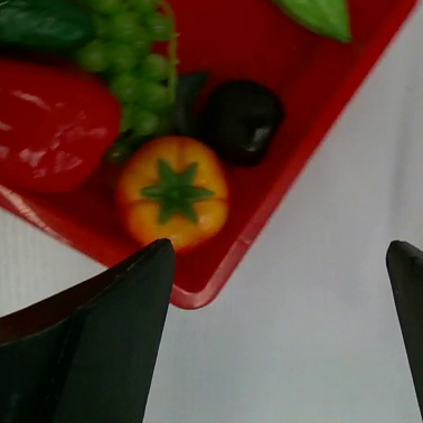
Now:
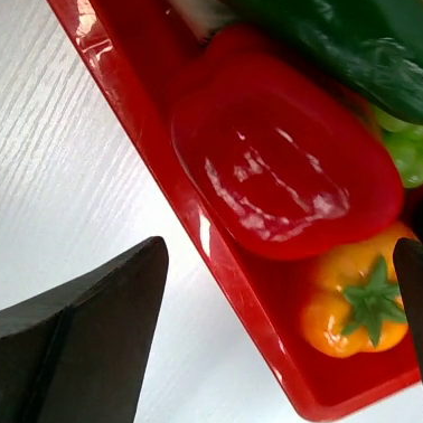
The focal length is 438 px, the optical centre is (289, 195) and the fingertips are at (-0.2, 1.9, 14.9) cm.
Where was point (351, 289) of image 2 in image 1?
[148, 190]
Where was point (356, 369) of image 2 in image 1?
[210, 254]
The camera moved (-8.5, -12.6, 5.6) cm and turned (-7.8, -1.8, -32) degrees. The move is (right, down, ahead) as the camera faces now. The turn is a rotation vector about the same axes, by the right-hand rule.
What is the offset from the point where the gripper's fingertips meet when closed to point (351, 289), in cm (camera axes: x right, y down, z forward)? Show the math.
Same point in image 1: (148, 190)
Lens distortion: small
Corrected for the turn = (148, 190) rotated by (7.8, 1.8, 32) degrees = (200, 62)
Parallax in y = 62 − 289 = -227 px
Pixels from centre = 62 − 195 = -133 px
Depth = (focal length × move down − pixels from centre × move ahead) ÷ parallax = (438 × (-12.6) − (-133) × 5.6) ÷ (-227) = (-5518.8 − (-744.8)) ÷ (-227) = -4774 ÷ (-227) = 21.0 cm
Right of the camera = (x − centre x) × depth ÷ focal length = (351 − 289) × 21.0 ÷ 438 = 3.0 cm
Down from the camera = (y − centre y) × depth ÷ focal length = (289 − 195) × 21.0 ÷ 438 = 4.5 cm
From the fingertips = (right, down, depth) − fingertips = (3.0, 4.5, 21.0) − (-0.2, 1.9, 14.9) = (3.2, 2.6, 6.1) cm
Would closing now pinch that exact spot? no
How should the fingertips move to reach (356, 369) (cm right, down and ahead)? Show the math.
Same point in image 1: (210, 254)
Lens distortion: small
Corrected for the turn = (210, 254) rotated by (7.8, 1.8, 32) degrees = (221, 150)
Parallax in y = 150 − 369 = -219 px
Pixels from centre = 150 − 195 = -45 px
Depth = (focal length × move down − pixels from centre × move ahead) ÷ parallax = (438 × (-12.6) − (-45) × 5.6) ÷ (-219) = (-5518.8 − (-252)) ÷ (-219) = -5266.8 ÷ (-219) = 24.0 cm
Right of the camera = (x − centre x) × depth ÷ focal length = (356 − 289) × 24.0 ÷ 438 = 3.7 cm
Down from the camera = (y − centre y) × depth ÷ focal length = (369 − 195) × 24.0 ÷ 438 = 9.5 cm
From the fingertips = (right, down, depth) − fingertips = (3.7, 9.5, 24.0) − (-0.2, 1.9, 14.9) = (3.9, 7.6, 9.1) cm
Would closing now pinch that exact spot? no
